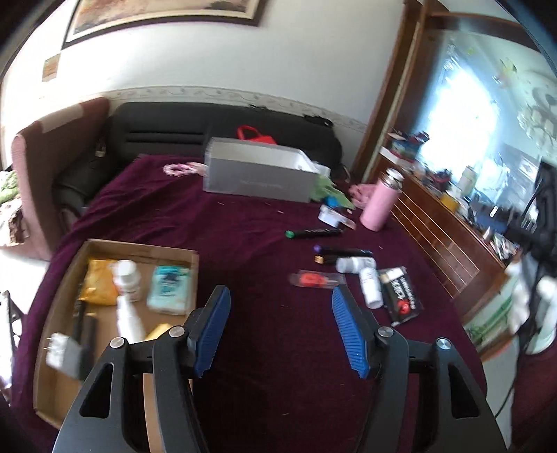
What's the depth to the dark sofa at x=208, y=122? Give it in inches. Reply in plain English.
About 48.6 in from the camera.
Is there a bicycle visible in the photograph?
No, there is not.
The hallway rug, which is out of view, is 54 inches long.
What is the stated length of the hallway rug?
54 inches
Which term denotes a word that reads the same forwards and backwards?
Such a word is called a palindrome.
Could you estimate how far the yellow pouch at x=99, y=282 is from the camera? Give it in inches. Reply in plain English.
Looks like 8.3 in.
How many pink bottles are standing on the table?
There is one pink bottle standing on the table.
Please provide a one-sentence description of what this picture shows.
The picture shows two dark gripper fingers above a table covered with a dark purple cloth, on which various small items, a pink bottle and open boxes have been placed, with a dark sofa behind it.
The grey open box at x=257, y=174 is further than the black packet at x=400, y=296 by how much? Give it in inches. Reply in plain English.
It's 5.9 in farther away.
Find the distance between point x=372, y=114 and the camera. Give it in inches. Reply in plain English.
Its depth is about 55.9 in.
